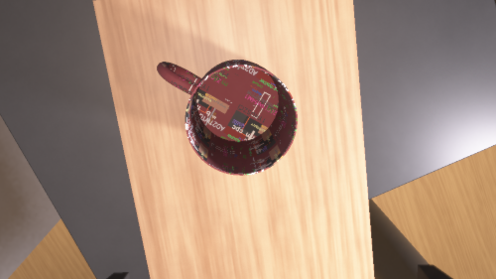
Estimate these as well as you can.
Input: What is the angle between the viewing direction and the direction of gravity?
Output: 14°.
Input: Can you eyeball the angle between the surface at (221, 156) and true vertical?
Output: 1°.
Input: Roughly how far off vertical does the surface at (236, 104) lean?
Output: 90°.
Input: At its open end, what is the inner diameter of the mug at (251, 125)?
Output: 8.9 centimeters.
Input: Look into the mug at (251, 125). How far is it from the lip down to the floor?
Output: 10.8 centimeters.
